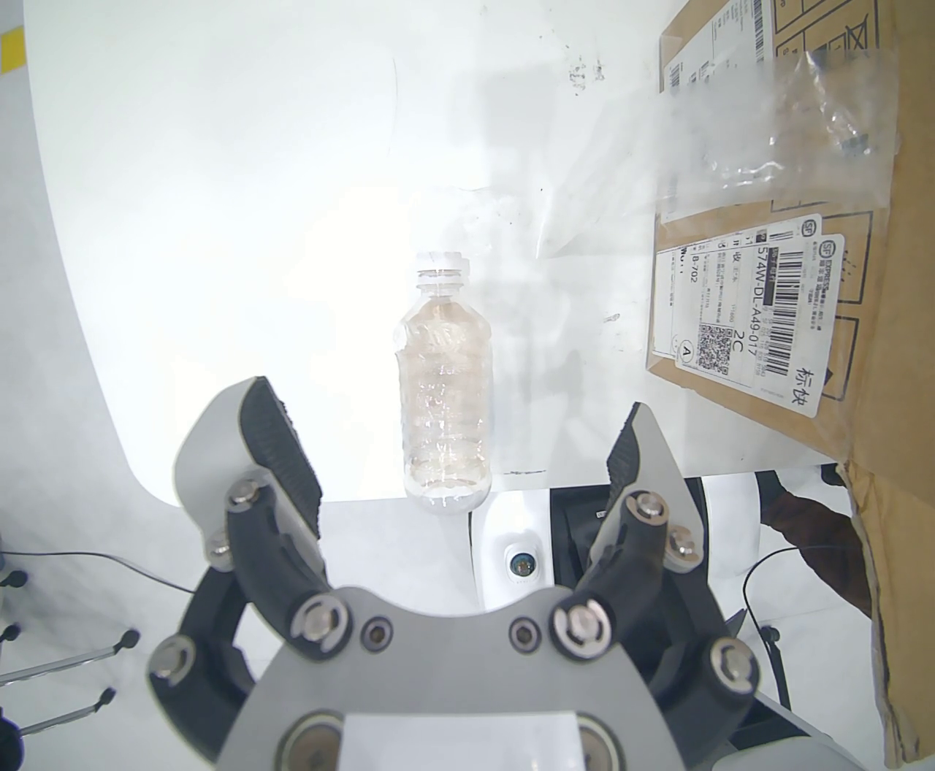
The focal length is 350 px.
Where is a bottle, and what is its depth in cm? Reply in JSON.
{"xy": [443, 354], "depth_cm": 23.9}
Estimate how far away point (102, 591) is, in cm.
106.9
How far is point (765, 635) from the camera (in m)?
1.16
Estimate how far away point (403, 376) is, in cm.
24.9
